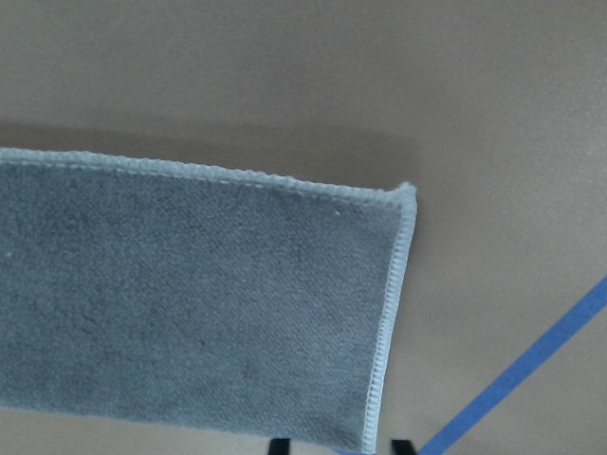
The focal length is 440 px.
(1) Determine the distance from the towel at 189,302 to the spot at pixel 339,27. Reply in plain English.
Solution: It's about 12.5 cm.
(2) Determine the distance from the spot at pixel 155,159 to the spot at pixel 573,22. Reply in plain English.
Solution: It's about 16.1 cm.
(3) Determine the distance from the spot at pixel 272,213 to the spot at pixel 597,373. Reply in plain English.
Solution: It's about 16.6 cm.
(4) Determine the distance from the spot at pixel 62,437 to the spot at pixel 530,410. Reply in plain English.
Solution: It's about 24.0 cm.
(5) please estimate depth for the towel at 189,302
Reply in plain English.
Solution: It's 18.9 cm away.
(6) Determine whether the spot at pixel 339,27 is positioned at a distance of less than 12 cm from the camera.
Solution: no
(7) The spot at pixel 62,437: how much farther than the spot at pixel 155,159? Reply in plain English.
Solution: Close to 5.7 cm.
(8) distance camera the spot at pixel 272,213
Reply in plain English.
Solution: The camera is 17.5 cm from the spot at pixel 272,213.
